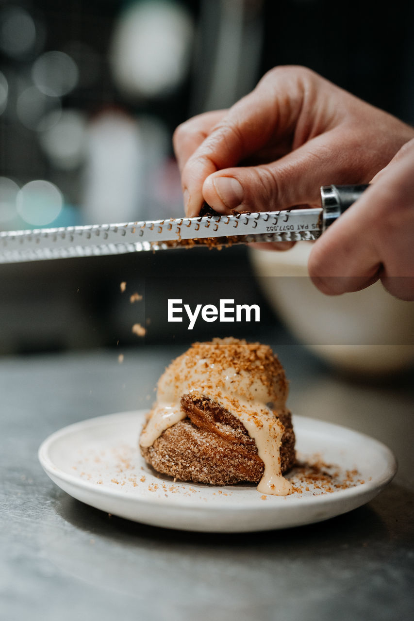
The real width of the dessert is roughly 8.2 cm.
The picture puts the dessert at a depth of 36.9 cm.
